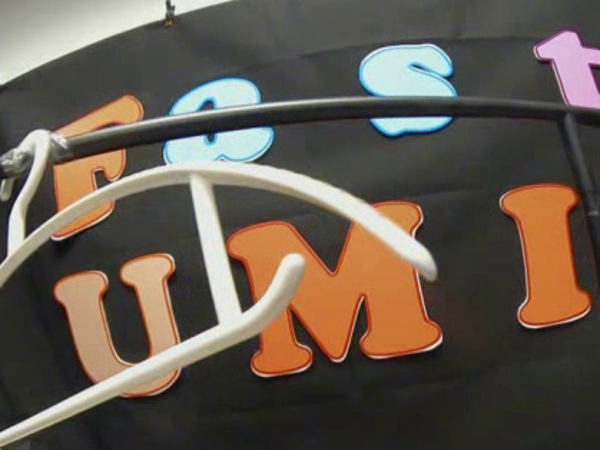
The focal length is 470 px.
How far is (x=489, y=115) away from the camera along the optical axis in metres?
0.333

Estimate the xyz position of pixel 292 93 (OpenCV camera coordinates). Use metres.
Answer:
(-0.024, -0.322, 0.953)

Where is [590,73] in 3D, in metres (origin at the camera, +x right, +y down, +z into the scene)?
(0.647, -0.453, 0.877)

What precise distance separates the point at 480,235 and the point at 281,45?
66.2cm

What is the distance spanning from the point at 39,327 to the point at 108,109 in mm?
596

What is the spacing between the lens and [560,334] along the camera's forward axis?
0.725 metres

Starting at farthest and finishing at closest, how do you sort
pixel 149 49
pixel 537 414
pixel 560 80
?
pixel 149 49
pixel 560 80
pixel 537 414

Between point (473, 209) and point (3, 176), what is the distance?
76.4cm

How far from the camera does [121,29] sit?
1.147 m

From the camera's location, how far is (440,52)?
3.040 feet

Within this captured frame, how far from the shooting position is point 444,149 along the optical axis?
0.862 meters

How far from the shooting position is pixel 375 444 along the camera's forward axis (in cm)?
72.3

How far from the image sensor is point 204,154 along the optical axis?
0.950 meters

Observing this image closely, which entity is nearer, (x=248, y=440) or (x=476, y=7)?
(x=248, y=440)

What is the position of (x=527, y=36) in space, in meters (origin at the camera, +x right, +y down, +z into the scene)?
(0.504, -0.551, 0.925)

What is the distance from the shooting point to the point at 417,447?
70.8cm

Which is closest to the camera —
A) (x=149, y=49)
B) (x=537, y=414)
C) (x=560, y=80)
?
(x=537, y=414)

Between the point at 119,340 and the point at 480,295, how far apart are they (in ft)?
2.391

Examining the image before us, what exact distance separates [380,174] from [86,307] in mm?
693

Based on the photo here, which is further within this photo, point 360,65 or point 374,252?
point 360,65

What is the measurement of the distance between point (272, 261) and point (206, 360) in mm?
247

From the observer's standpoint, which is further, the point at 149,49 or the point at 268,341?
the point at 149,49

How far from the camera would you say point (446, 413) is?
71.8 cm
